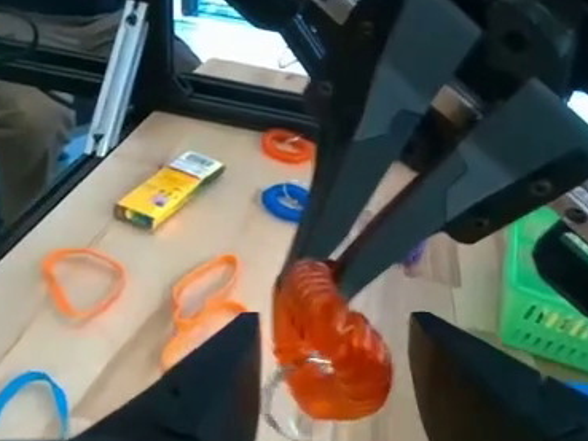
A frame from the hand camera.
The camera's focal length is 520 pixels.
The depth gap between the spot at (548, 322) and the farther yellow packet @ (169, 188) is 9.9cm.
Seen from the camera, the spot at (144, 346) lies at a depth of 30.3cm.
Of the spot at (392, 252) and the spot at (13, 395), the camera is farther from the spot at (13, 395).
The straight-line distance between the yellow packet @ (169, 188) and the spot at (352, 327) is 34.6cm.
